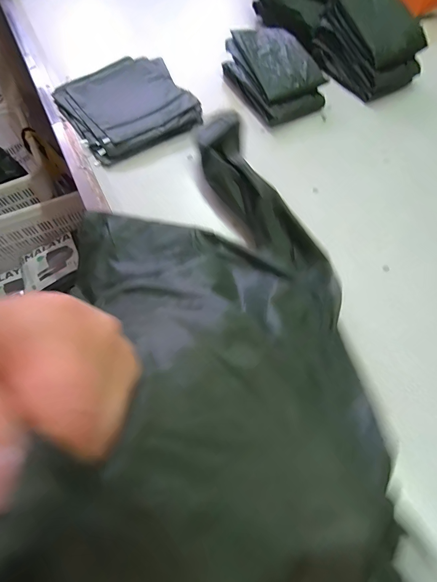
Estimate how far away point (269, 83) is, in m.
0.82
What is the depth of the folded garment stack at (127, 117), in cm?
84.8
